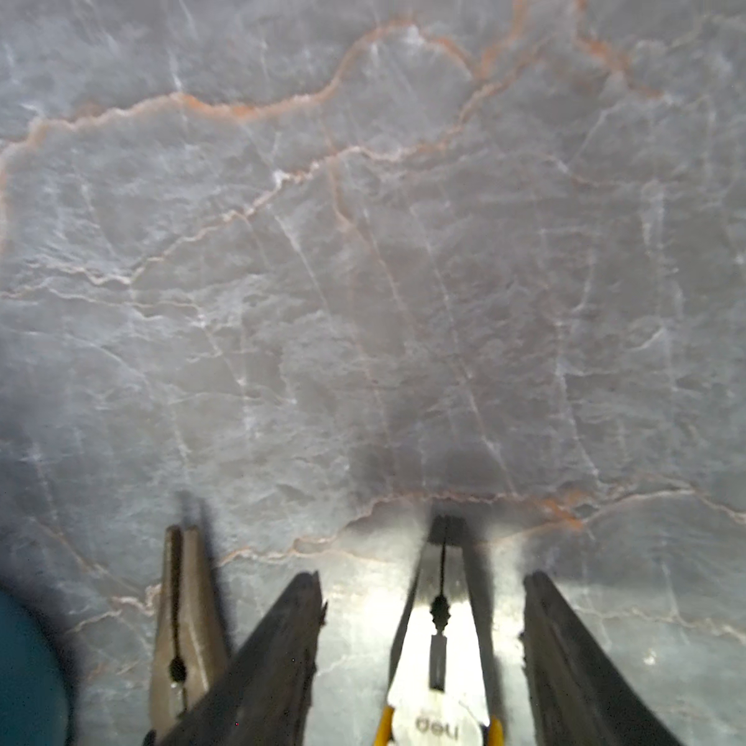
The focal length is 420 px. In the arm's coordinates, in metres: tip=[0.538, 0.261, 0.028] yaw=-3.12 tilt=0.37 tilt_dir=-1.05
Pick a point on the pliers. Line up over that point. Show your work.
Pliers: at (435, 710)
Going straight down, the gripper lands at: (417, 601)
Offset right in the image ≈ 0.006 m
Offset up in the image ≈ -0.022 m
Image right, in the arm's axes = (cos(yaw), sin(yaw)) = (cos(-3.12), sin(-3.12)) = (-1.000, -0.022)
Image up, in the arm's axes = (-sin(yaw), cos(yaw)) = (0.022, -1.000)
Move = offset right · image right + offset up · image up = 0.006 · (-1.000, -0.022) + (-0.022) · (0.022, -1.000) = (-0.006, 0.022) m
New position = tip + move = (0.538, 0.261) + (-0.006, 0.022) = (0.532, 0.283) m
Length of the move = √((-0.006)² + 0.022²) = 0.023 m
Lined up already (within 0.02 m)? 0.023 ≥ 0.02, so no
